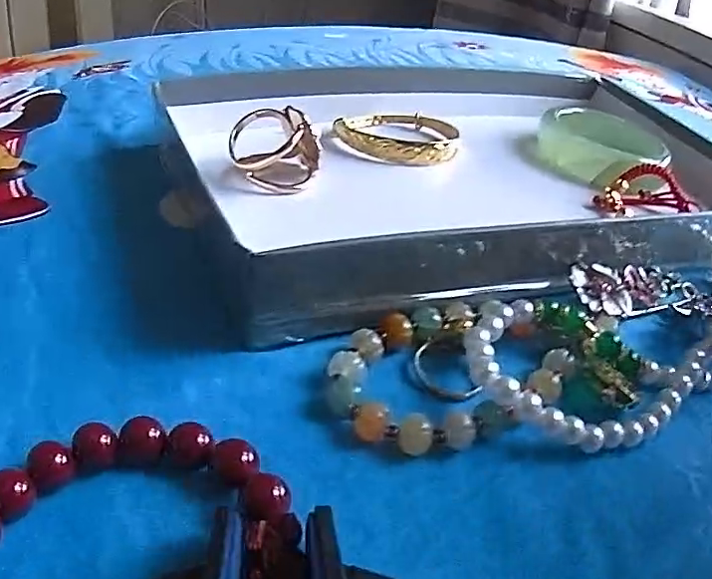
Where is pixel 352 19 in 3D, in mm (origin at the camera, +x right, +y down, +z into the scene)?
(6, -581, 1233)

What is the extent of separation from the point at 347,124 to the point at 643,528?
221 millimetres

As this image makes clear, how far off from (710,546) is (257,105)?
27.3 centimetres

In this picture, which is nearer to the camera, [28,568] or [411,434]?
[28,568]

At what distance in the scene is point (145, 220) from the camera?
0.744ft

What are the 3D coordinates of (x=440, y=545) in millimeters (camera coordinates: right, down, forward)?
(20, 56, 127)

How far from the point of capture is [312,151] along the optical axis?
0.819ft

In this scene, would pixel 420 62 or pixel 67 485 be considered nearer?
pixel 67 485

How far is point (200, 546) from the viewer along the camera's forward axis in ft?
0.394

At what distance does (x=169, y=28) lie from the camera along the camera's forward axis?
3.588ft

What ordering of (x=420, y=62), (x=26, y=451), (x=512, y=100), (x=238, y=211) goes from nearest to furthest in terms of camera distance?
(x=26, y=451)
(x=238, y=211)
(x=512, y=100)
(x=420, y=62)

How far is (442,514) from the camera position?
0.134 m

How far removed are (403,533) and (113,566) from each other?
0.064 meters

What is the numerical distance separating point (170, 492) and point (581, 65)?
23.02 inches

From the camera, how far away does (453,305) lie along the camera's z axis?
0.187 metres

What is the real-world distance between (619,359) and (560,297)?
3.5 cm

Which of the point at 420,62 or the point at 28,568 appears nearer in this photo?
the point at 28,568

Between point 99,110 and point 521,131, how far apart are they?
247 millimetres

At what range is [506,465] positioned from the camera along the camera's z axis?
0.485ft

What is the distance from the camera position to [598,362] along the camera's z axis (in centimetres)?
17.1

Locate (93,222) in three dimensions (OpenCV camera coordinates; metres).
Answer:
(-0.101, -0.028, 0.224)

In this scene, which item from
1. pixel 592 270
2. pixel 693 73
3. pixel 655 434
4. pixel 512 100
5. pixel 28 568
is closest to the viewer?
pixel 28 568

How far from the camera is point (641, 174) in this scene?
0.929ft
